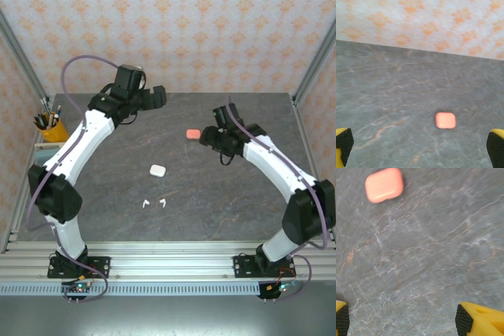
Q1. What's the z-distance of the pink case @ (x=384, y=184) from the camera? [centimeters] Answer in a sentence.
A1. The range from the camera to the pink case @ (x=384, y=184) is 24.9 cm.

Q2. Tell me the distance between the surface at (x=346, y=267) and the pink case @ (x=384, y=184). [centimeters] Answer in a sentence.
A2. Taking depth into account, the surface at (x=346, y=267) and the pink case @ (x=384, y=184) are 15.1 cm apart.

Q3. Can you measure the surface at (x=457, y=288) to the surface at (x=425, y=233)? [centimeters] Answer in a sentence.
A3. The 3D distance between the surface at (x=457, y=288) and the surface at (x=425, y=233) comes to 8.8 cm.

